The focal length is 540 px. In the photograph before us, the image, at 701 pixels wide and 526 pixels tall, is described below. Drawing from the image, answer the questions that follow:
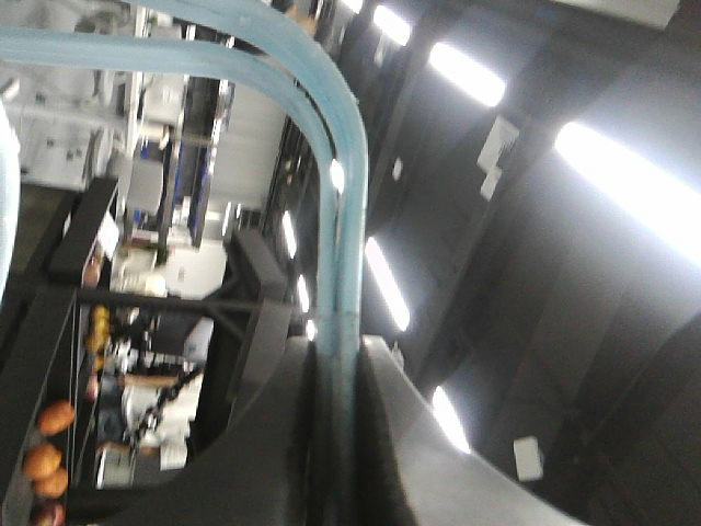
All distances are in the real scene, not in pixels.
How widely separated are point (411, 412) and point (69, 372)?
6.677ft

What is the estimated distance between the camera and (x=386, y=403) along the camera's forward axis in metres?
0.089

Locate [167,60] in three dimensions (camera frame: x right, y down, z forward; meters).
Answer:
(-0.041, -0.043, 0.132)

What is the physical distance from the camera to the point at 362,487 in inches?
4.10

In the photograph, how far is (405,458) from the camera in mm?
74

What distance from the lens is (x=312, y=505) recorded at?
0.322ft

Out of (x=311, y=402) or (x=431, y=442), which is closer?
(x=431, y=442)

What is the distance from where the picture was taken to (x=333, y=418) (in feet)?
0.327

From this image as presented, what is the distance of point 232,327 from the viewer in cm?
177.0

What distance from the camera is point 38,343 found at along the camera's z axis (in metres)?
1.448

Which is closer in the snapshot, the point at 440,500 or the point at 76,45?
the point at 440,500

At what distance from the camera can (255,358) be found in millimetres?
1625

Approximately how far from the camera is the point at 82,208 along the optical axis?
6.777 ft

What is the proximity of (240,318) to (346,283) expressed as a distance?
1812 millimetres

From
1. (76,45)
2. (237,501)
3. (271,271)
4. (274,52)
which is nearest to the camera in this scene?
(237,501)

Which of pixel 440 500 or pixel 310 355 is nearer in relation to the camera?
pixel 440 500

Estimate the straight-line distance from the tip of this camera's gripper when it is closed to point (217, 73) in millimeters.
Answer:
74

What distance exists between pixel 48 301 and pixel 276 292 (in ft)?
2.397

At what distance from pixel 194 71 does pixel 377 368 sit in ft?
0.270

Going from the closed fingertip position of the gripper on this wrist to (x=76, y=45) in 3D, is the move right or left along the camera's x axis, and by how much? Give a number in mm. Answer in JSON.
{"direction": "left", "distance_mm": 59}

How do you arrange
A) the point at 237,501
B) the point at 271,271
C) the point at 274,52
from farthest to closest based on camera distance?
the point at 271,271, the point at 274,52, the point at 237,501

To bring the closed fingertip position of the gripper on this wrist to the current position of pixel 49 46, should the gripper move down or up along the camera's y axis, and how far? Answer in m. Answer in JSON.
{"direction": "up", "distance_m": 0.075}

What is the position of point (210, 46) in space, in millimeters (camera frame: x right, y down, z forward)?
(-28, -42, 119)

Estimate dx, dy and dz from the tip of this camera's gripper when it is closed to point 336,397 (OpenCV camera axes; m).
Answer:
(0.000, 0.000, -0.019)

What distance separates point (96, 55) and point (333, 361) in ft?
0.294

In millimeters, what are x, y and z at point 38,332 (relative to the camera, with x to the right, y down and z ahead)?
(-808, 253, 1479)

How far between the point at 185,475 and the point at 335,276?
1.90 inches
